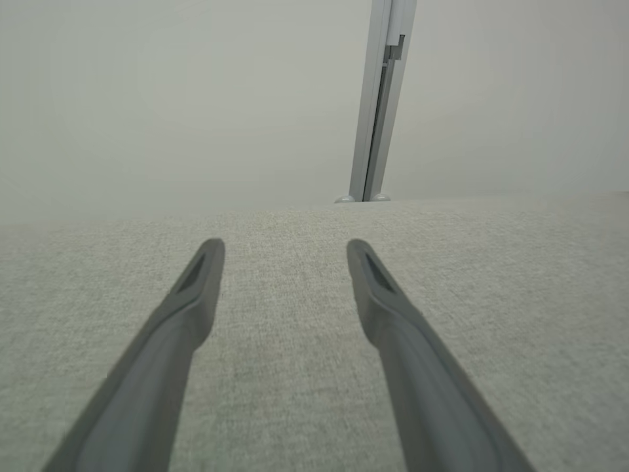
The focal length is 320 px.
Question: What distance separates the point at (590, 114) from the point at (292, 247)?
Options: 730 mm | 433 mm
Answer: 730 mm

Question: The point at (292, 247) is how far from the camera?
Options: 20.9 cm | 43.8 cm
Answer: 20.9 cm

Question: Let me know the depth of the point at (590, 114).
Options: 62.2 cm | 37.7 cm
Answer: 62.2 cm

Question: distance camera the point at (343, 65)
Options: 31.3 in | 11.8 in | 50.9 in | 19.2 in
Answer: 19.2 in

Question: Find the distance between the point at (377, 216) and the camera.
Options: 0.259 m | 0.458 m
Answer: 0.259 m

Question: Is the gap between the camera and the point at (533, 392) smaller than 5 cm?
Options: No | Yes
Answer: No

